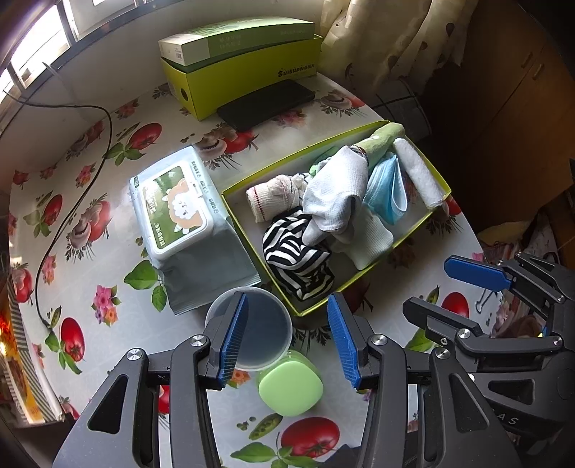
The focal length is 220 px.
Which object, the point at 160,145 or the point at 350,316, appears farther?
the point at 160,145

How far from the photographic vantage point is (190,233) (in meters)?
0.18

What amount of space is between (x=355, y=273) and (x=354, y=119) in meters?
0.27

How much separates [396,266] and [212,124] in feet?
1.13

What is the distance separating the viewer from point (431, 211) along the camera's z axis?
0.24m

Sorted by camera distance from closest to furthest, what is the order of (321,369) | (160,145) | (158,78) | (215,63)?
(321,369), (215,63), (160,145), (158,78)

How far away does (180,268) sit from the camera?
0.598ft

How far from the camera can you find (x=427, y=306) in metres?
0.11

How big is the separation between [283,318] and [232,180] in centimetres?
18.7

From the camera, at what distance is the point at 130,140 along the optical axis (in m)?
0.29

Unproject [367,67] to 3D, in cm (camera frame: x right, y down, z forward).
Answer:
(18.9, -40.6, 37.0)

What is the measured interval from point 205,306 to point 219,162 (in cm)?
18.9

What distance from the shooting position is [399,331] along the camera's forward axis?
0.737 ft

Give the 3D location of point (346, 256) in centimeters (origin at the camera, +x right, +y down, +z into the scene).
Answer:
(6.8, 1.7, 24.0)

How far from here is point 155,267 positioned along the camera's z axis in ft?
0.57

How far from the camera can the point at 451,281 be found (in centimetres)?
24.7

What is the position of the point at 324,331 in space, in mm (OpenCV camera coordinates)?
(42, 97, 223)

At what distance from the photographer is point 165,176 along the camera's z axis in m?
0.20

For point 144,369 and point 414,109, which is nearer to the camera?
point 144,369

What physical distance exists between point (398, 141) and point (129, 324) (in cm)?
41.0

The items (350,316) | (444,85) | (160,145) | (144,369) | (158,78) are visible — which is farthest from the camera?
(444,85)

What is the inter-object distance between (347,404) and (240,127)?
1.303 ft
